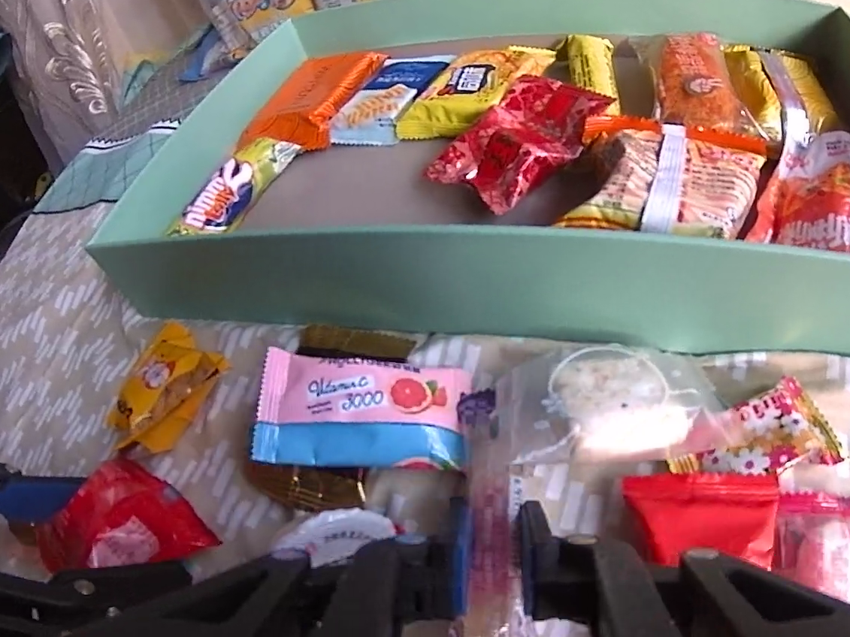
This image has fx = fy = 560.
Confirm or deny: the pink pack at (x=325, y=409) is wider than 0.6 inches. Return JSON.
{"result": true}
Give me the depth of the green box at (x=630, y=288). Measure in inches. Return JSON.
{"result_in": 6.8}
How far into the scene is the pink pack at (x=325, y=409), counting from the camera? Measure in inches. Return JSON.
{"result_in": 6.9}
